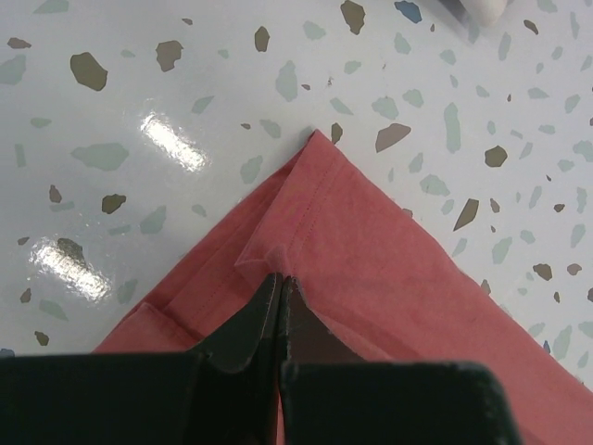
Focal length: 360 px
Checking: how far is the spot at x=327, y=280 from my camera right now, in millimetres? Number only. 208
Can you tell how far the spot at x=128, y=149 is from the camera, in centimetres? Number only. 18.1
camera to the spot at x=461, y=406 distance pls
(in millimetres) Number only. 31
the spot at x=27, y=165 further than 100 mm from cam yes
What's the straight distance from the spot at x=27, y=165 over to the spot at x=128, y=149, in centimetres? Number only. 4.5
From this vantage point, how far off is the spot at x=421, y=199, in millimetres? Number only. 227
